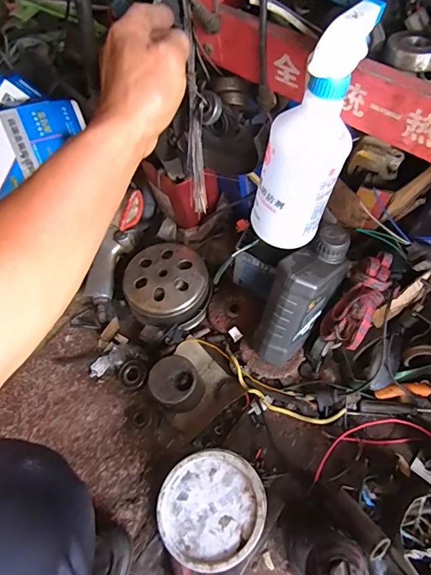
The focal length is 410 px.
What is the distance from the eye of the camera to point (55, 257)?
0.306 m

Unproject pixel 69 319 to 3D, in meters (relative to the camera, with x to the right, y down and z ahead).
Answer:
(-0.243, 0.055, 0.714)

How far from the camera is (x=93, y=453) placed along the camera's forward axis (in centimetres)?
61.5

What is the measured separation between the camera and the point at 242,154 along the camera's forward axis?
480 millimetres

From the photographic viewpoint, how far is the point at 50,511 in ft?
0.804

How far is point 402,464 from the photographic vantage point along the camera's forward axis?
542 millimetres

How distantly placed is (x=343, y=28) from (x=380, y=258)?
0.309 metres

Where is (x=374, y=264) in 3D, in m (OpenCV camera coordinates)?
(0.211, -0.030, 0.524)

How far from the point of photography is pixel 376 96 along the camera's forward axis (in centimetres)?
33.0

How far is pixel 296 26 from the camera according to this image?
34.5cm

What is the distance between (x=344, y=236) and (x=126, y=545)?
0.482 meters

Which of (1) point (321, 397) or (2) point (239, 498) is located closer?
(2) point (239, 498)

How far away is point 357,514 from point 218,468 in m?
0.158

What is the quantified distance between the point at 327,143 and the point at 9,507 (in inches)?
13.38

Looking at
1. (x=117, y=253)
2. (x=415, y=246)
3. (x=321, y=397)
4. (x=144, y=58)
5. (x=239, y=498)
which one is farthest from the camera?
(x=117, y=253)

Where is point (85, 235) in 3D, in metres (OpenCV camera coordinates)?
(-0.097, -0.039, 0.321)

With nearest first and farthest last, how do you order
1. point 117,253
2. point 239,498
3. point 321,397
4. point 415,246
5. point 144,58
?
1. point 144,58
2. point 239,498
3. point 415,246
4. point 321,397
5. point 117,253

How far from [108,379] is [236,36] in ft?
1.659

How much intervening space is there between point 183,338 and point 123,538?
0.281 meters

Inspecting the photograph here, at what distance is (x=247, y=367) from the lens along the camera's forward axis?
0.622 meters

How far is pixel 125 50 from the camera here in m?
0.321

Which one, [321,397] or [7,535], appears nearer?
[7,535]

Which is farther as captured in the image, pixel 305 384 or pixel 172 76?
pixel 305 384
